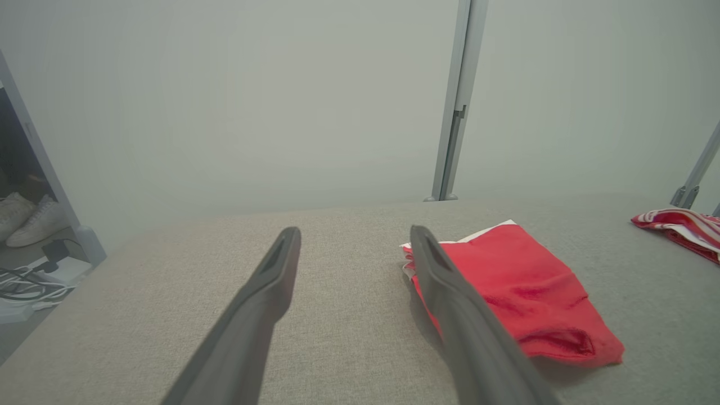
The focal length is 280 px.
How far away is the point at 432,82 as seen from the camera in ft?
2.303

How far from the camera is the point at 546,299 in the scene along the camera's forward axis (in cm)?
23.4

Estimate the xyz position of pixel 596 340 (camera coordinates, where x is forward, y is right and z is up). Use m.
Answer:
(0.190, 0.172, -0.092)

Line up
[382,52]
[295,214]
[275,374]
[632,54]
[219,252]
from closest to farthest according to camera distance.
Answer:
[275,374] → [219,252] → [295,214] → [382,52] → [632,54]

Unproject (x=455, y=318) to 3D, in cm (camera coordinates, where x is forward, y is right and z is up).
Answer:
(7.0, 2.5, -2.7)

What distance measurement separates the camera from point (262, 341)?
2.78 inches

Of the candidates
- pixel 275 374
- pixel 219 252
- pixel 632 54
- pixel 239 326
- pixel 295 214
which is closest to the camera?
pixel 239 326

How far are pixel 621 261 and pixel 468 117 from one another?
53.2 cm

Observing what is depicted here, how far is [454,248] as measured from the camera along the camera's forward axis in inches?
11.76

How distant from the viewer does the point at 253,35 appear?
0.593 metres

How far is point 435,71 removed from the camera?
0.691 metres

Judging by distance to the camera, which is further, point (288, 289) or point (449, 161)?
point (449, 161)

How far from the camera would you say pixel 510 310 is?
0.214 m

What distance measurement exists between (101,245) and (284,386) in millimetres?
841

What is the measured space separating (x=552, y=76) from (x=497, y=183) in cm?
32.5

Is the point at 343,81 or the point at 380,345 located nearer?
the point at 380,345

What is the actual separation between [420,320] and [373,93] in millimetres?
585

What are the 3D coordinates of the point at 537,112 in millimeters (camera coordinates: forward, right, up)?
(782, 517, 292)

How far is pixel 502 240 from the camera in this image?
30.2 cm

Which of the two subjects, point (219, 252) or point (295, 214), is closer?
point (219, 252)

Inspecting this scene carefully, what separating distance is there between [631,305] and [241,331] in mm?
401

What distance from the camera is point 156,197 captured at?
0.705 meters

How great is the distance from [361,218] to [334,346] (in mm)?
241
